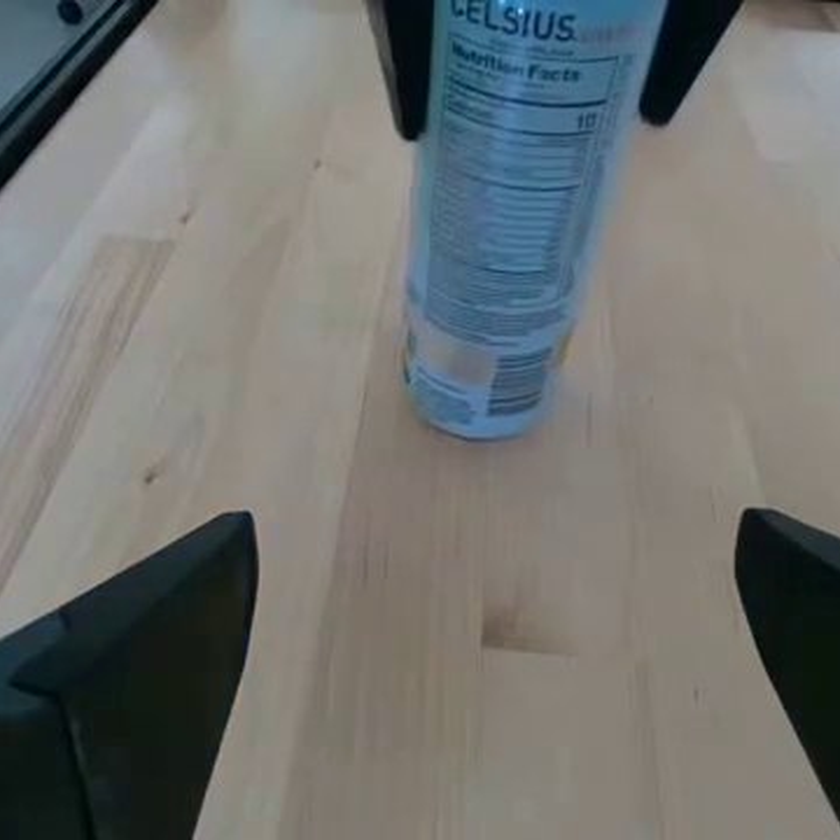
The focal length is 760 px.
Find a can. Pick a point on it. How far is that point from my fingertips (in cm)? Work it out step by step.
Where the fingertips would meet: pixel (499, 550), depth ≈ 10.9 cm
Can: pixel (540, 61), depth ≈ 16.6 cm
Ahead = object depth − fingertip depth = 16.6 − 10.9 = 5.7 cm
Right of the fingertips ≈ 1.5 cm
Down from the fingertips ≈ -9.7 cm
Total distance = √(ahead² + right² + down²) = √(5.7² + 1.5² + (-9.7)²) = 11.4 cm
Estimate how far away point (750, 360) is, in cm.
30.5
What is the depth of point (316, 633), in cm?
22.0
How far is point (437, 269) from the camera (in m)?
0.22
